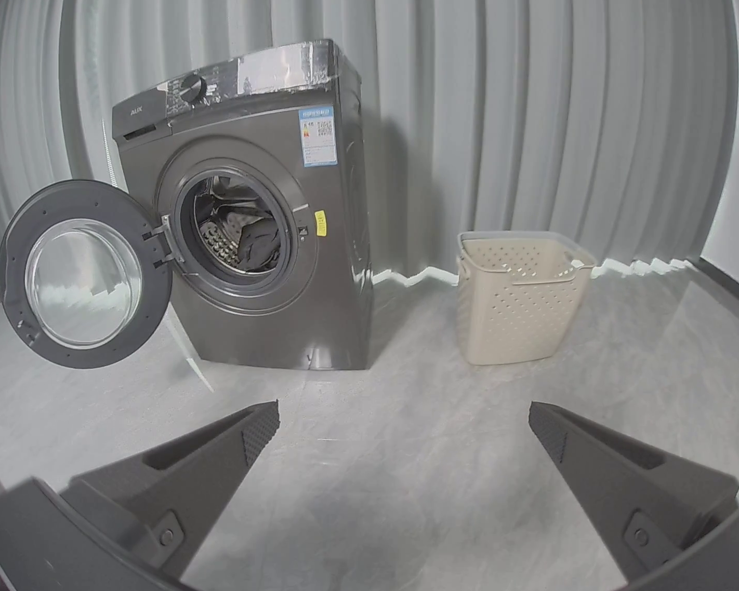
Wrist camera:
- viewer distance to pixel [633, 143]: 75 centimetres
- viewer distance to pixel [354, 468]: 58 centimetres
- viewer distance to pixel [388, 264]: 126 centimetres
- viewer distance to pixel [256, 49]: 74 centimetres
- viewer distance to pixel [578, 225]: 104 centimetres
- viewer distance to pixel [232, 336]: 79 centimetres
